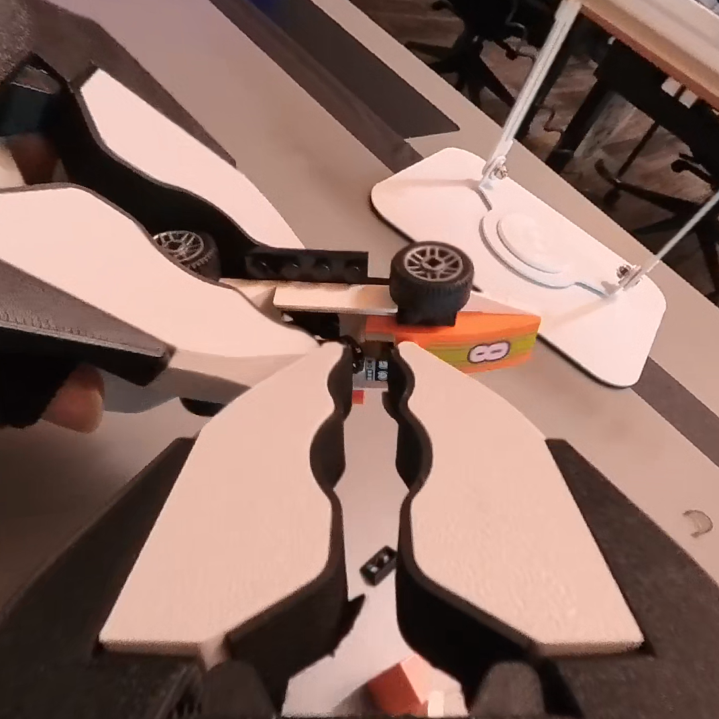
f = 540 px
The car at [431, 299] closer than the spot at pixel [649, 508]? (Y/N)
Y

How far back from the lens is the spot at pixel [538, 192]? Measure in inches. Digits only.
19.6

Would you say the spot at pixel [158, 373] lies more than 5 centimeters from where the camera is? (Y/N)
Y

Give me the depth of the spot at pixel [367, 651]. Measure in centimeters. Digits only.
19.4

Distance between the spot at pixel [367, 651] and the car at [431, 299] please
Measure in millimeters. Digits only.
138

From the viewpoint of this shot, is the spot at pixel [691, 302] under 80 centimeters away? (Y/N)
Y

